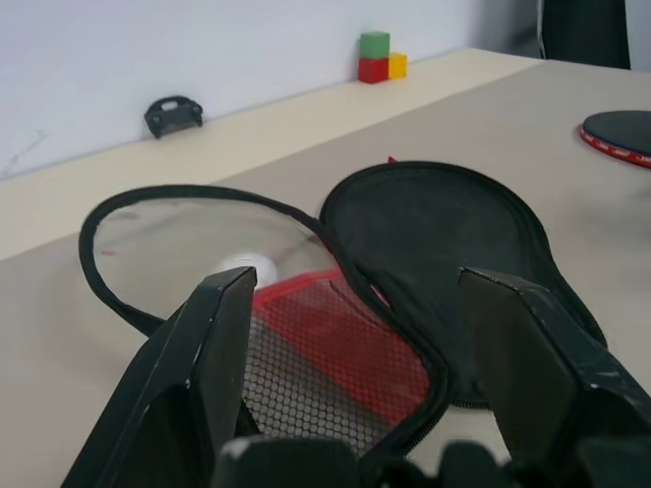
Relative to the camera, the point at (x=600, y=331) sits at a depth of 9.4 inches.
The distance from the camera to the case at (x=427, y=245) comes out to 12.7 inches.
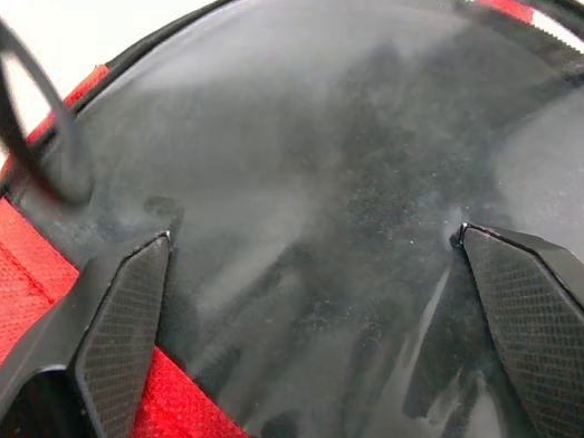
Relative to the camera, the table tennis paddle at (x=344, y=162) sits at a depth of 4.7 inches.
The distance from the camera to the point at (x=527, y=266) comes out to 3.2 inches.
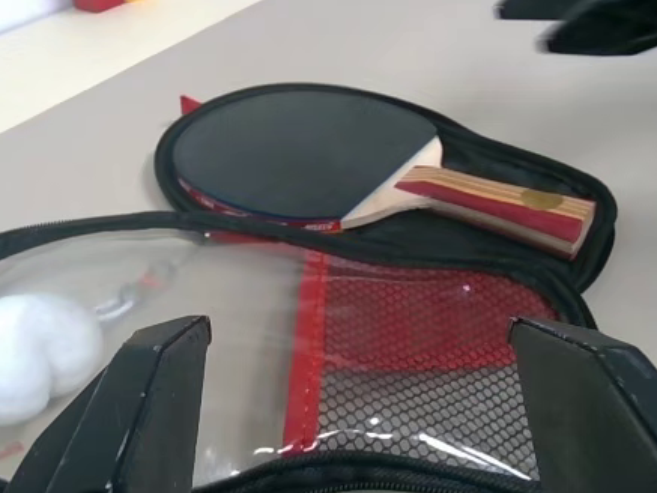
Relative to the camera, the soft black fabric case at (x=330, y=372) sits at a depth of 8.3 inches.
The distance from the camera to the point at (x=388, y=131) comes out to 15.8 inches.
